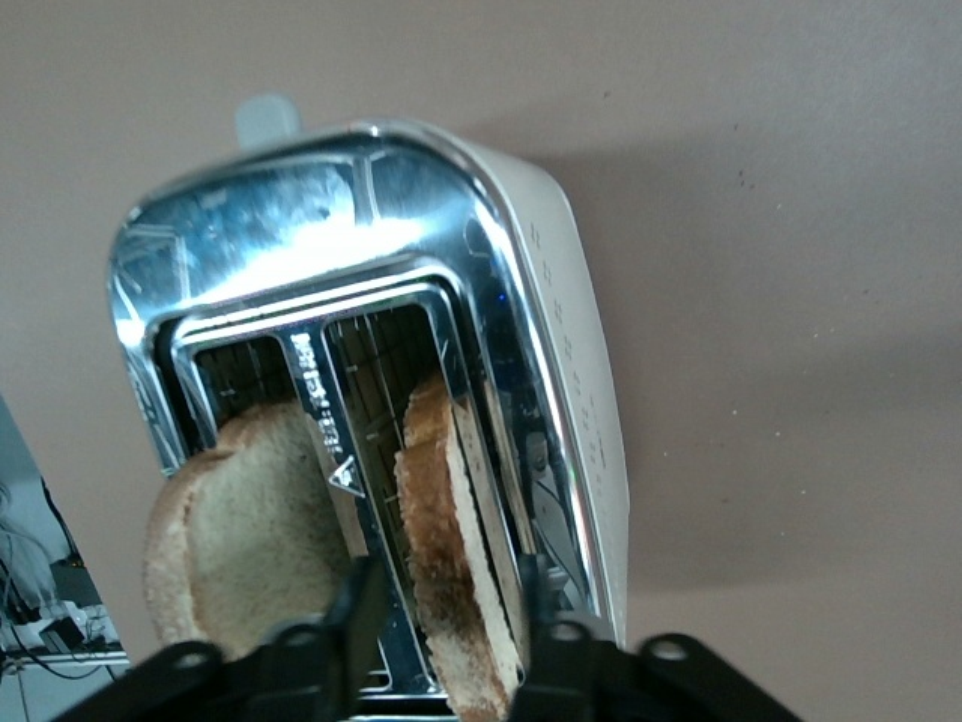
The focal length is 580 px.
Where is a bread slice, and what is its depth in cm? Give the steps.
Location: (472, 647)
Endpoints: (409, 563), (484, 543)
Apparent size = √((484 − 409)² + (563 − 543)²) = 78 px
True size ≈ 2.2 cm
Distance = focal length × true size ÷ apparent size = 580 × 2.2 ÷ 78 = 16.4 cm
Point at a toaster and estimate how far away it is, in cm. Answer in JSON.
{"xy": [335, 263], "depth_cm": 17.0}
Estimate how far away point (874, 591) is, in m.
0.347
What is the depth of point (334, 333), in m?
0.181
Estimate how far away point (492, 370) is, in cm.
17.1
